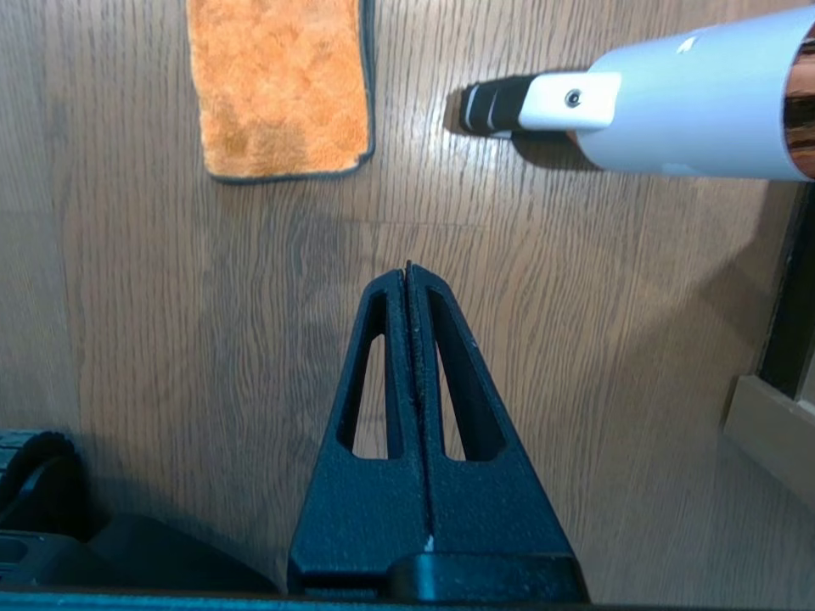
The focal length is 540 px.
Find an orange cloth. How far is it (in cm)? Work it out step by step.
Position in the image: (278, 47)
Edges: (197, 91), (365, 82)
Apparent span = sqrt((365 - 197)**2 + (91 - 82)**2) = 168 px
True span ~ 13.4 cm
Distance = focal length * true span / apparent span = 540 * 13.4 / 168 = 43.1 cm
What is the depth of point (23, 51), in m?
0.437
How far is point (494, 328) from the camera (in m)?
0.487
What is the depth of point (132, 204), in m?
0.468
